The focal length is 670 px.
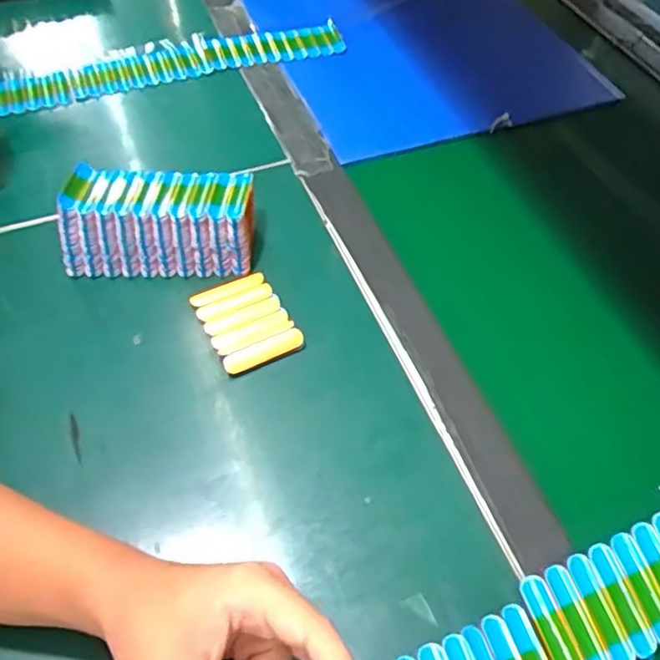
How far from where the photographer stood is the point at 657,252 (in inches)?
32.09

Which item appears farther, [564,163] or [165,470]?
[564,163]

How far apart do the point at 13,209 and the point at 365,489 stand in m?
0.423

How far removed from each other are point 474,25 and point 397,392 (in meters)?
0.568

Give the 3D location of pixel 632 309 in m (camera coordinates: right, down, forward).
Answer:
(0.387, -0.026, 0.852)

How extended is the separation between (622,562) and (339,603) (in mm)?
167

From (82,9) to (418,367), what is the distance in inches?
25.27

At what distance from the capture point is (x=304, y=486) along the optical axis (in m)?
0.450

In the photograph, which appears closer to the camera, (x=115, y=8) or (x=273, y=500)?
(x=273, y=500)

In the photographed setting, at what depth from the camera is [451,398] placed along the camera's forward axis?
19.18 inches

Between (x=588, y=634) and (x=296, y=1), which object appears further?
(x=296, y=1)

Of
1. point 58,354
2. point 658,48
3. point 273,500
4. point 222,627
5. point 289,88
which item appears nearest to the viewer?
point 222,627

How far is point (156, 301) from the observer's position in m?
0.546

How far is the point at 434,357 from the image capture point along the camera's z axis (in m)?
0.507

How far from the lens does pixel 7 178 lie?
62.9 cm

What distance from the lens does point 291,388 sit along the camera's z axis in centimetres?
49.5

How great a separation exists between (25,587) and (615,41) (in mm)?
836

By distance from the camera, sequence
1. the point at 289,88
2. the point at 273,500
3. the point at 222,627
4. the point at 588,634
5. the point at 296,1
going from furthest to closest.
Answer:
the point at 296,1
the point at 289,88
the point at 273,500
the point at 588,634
the point at 222,627

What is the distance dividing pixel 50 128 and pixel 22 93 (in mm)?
56

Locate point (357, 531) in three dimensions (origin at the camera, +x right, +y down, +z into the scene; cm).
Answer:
(1.8, 13.0, 43.0)

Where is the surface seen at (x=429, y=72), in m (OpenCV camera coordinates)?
(0.127, -0.330, 0.852)

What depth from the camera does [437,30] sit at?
0.829m

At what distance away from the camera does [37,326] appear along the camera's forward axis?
1.744 ft
